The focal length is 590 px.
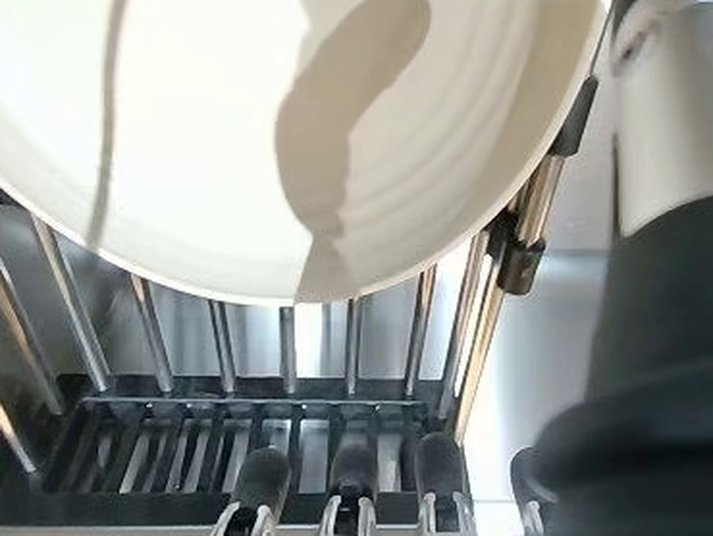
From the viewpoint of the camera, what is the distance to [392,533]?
0.764ft

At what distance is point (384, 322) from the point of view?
0.874 feet

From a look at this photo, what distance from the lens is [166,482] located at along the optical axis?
27.9 cm

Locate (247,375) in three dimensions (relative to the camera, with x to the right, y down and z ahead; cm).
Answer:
(-5.5, 5.5, 30.0)

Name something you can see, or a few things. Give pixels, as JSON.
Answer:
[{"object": "plate", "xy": [226, 37]}]

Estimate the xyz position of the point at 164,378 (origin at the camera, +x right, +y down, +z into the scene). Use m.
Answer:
(-0.098, 0.057, 0.305)

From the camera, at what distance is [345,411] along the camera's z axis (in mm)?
283

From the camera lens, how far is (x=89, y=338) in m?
0.30

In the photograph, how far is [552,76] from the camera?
0.13 m

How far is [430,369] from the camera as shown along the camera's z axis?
0.27m

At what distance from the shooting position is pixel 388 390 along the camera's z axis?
0.920ft
